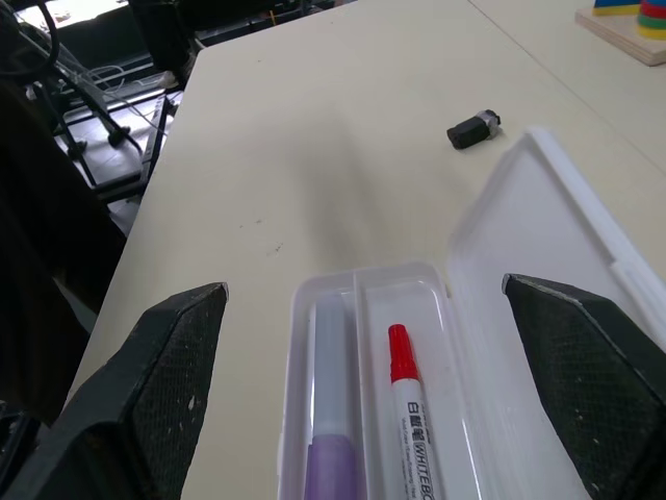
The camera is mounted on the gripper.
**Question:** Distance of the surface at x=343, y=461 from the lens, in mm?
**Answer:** 171 mm

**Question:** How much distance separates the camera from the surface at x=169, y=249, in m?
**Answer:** 0.335 m

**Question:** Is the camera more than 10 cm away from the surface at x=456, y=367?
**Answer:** yes

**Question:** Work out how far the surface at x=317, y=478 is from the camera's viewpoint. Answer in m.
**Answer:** 0.168 m

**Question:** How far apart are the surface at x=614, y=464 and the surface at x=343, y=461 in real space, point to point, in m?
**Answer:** 0.126 m

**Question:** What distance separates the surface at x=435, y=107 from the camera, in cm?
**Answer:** 37.4 cm

